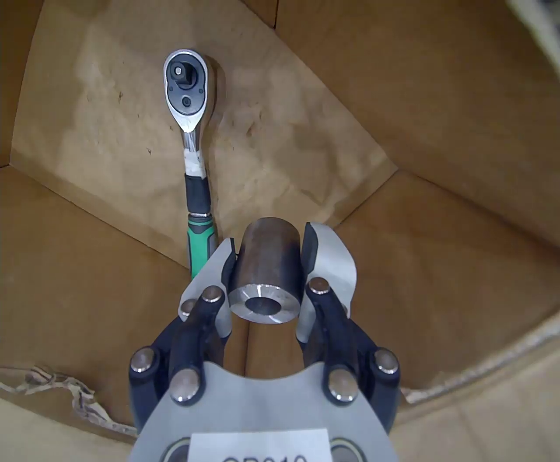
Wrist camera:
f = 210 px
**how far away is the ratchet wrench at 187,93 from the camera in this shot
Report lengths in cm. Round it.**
The ratchet wrench at 187,93 sits about 13 centimeters away.

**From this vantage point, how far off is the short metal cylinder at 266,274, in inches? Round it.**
Maybe 4 inches.

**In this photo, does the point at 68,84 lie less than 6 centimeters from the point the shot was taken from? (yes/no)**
no

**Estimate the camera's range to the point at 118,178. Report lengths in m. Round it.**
Roughly 0.19 meters from the viewpoint.

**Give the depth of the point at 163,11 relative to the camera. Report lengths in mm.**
It's roughly 129 millimeters from the lens.

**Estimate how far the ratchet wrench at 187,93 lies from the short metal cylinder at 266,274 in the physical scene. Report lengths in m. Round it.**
That's roughly 0.12 meters.

